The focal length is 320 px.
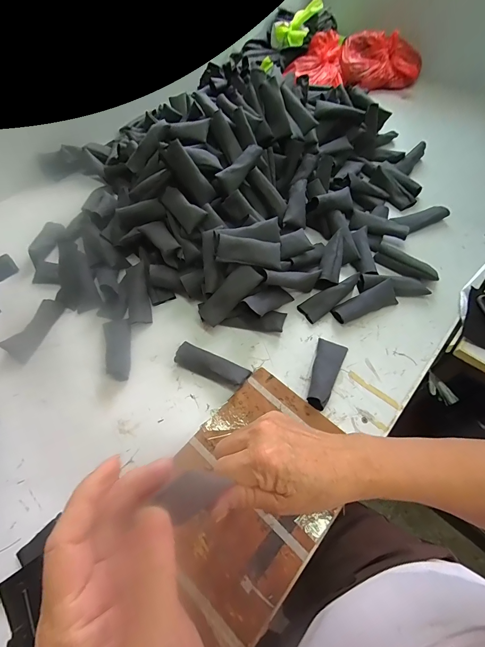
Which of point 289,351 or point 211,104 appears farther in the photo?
point 211,104

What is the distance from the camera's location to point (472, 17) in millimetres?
1054

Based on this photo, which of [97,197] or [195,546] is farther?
[97,197]

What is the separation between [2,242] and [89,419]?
0.430 m

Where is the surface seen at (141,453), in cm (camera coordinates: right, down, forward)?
(-12.8, 16.5, 40.1)

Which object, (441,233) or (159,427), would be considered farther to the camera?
(441,233)

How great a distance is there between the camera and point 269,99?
605mm

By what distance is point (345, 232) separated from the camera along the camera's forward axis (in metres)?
0.555

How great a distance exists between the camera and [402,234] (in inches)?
22.33

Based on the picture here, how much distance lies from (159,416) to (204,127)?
0.492 m

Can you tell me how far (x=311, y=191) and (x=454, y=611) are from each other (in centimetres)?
60.1

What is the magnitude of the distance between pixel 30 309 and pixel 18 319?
23mm

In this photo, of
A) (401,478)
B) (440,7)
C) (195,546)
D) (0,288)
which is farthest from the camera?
(440,7)

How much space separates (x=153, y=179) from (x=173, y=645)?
0.566 metres

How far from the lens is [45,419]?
0.430 m

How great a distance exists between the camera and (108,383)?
0.451 m

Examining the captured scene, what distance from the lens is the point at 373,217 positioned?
58.9 centimetres

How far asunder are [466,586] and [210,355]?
0.370 m

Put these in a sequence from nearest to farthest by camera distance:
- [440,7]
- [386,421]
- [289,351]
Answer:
[386,421] → [289,351] → [440,7]

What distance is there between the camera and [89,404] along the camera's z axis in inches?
17.26

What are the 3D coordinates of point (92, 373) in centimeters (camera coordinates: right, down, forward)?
(-21.8, 7.3, 46.0)

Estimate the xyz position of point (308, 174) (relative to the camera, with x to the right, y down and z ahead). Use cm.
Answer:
(13.3, -30.1, 64.1)

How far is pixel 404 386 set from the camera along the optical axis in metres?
0.441
